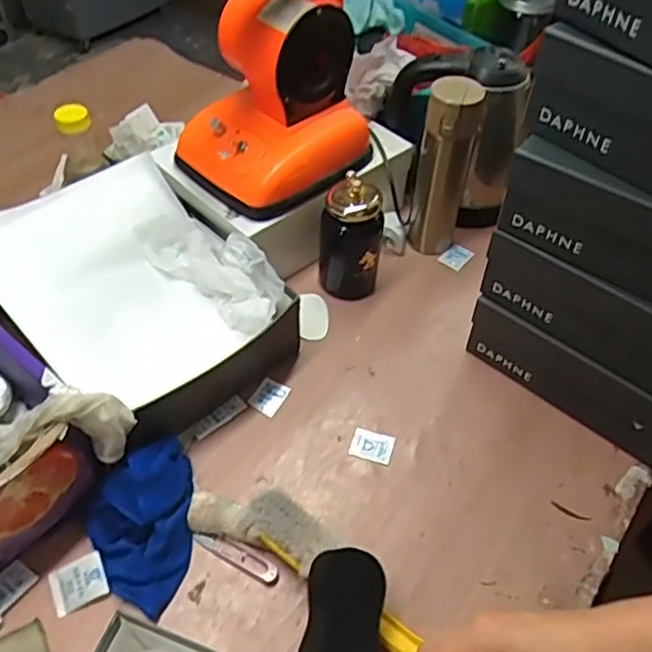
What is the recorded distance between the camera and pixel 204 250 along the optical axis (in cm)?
78.1

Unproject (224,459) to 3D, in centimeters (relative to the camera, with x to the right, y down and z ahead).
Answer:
(-11.3, 14.8, 72.9)

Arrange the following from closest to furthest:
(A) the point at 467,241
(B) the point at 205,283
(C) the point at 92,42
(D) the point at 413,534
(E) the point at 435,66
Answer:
(D) the point at 413,534 → (B) the point at 205,283 → (E) the point at 435,66 → (A) the point at 467,241 → (C) the point at 92,42

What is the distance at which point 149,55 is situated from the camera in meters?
1.191

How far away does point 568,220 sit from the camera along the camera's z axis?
2.029ft

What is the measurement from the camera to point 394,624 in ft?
1.958

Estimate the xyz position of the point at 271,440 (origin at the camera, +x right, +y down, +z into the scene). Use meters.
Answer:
(-0.061, 0.128, 0.729)

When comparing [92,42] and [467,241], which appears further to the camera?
[92,42]

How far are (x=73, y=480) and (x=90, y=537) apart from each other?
6.2 cm

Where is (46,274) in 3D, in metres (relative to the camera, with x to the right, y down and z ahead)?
(-0.324, -0.060, 0.761)

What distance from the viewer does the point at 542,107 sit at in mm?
606

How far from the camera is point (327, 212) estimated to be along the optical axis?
2.554 ft

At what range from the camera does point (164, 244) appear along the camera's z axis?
2.593 ft

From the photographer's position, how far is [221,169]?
2.664 feet

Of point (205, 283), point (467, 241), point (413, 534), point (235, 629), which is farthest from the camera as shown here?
point (467, 241)

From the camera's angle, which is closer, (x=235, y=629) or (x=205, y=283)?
(x=235, y=629)

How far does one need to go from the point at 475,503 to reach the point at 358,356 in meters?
0.221

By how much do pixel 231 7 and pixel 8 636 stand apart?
67.5cm

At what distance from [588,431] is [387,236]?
1.189 feet

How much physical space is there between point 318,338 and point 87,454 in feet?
1.010

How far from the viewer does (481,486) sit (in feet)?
2.300

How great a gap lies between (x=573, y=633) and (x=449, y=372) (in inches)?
16.96

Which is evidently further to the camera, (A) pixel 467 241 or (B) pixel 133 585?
(A) pixel 467 241
